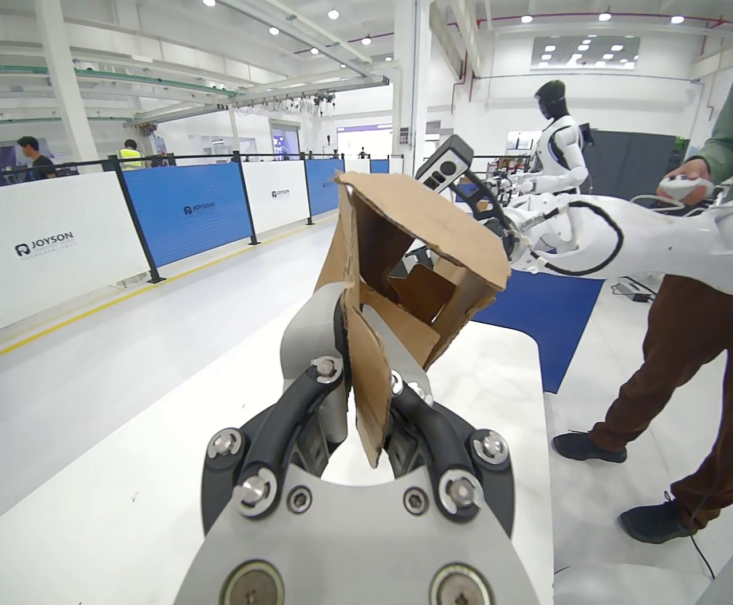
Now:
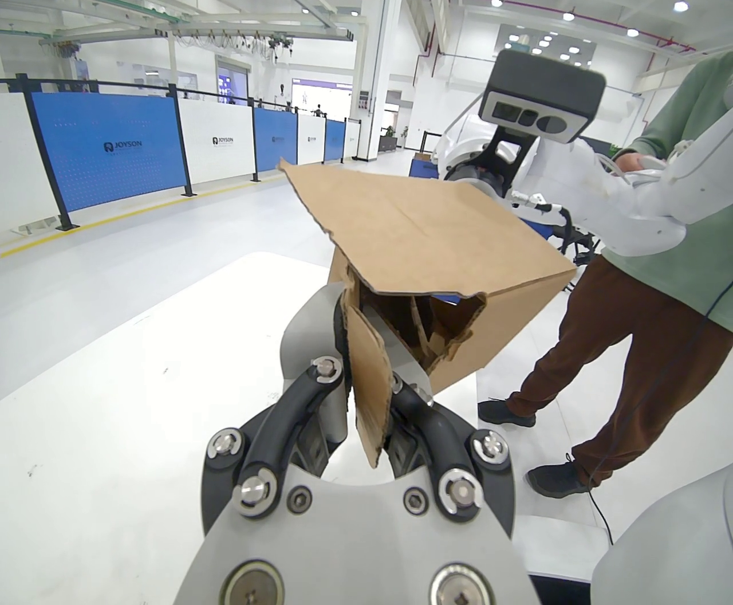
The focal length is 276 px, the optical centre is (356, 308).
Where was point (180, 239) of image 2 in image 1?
[247, 283]
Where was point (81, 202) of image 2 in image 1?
[167, 258]
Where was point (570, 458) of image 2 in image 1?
[670, 497]
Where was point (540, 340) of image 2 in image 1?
[624, 362]
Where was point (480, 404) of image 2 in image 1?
[558, 438]
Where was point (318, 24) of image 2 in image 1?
[355, 76]
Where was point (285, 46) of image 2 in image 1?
[328, 101]
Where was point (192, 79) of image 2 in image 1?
[251, 143]
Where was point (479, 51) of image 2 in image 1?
[515, 68]
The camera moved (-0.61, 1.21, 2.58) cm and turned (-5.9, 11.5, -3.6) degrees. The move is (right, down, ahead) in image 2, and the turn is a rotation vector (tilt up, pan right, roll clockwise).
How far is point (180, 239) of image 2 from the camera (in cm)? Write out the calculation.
Same point in image 1: (247, 283)
Lens distortion: small
Without the rotation = (247, 283) rotated by (5.9, -11.5, 3.6) degrees = (177, 240)
Shift in x = 177 - 180 = -3 px, too small to triangulate
Depth ≈ 223.1 cm
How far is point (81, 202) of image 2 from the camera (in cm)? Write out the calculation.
Same point in image 1: (167, 258)
Lens distortion: too large to triangulate
Depth ≈ 215.5 cm
